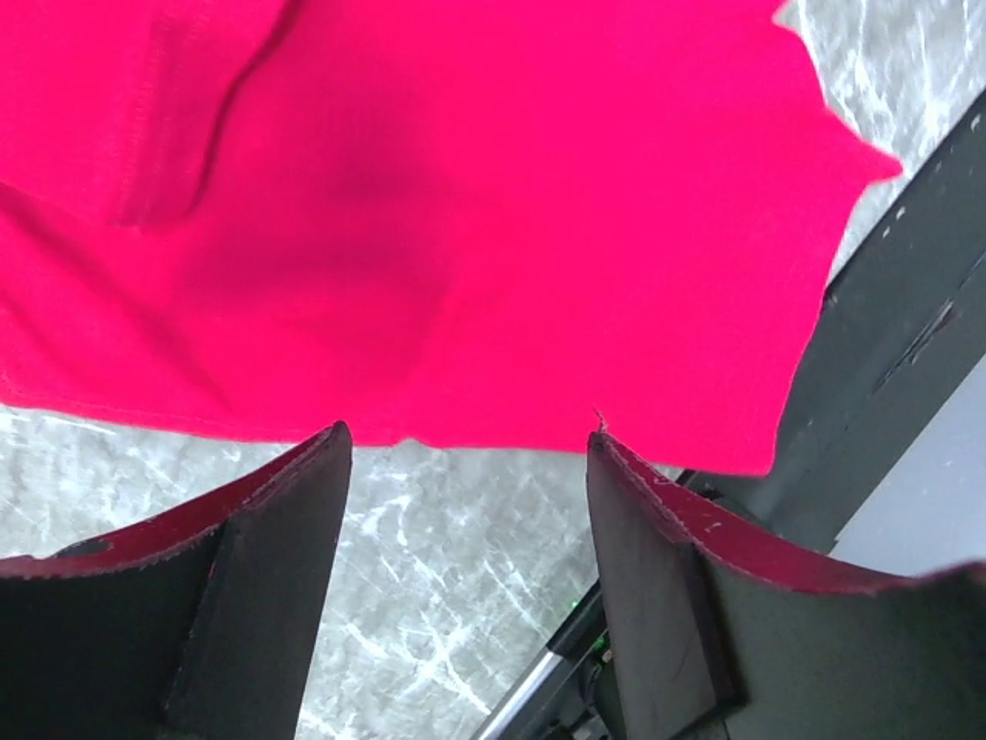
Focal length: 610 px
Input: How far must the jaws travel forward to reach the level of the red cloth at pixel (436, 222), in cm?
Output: about 9.6 centimeters
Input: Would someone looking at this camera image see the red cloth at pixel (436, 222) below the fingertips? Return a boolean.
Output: false
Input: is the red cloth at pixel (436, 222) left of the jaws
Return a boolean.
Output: true
